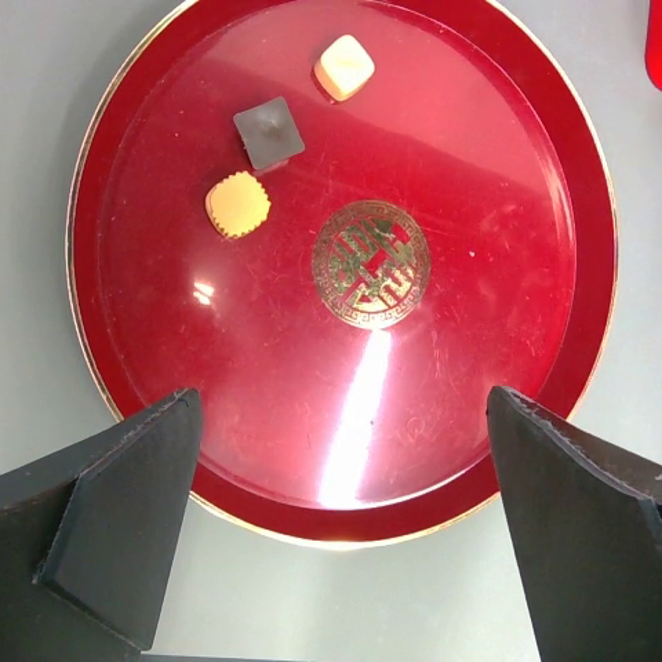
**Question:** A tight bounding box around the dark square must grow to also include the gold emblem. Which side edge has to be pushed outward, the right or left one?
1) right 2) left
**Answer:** 1) right

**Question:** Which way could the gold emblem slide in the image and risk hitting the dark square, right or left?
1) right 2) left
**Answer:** 2) left

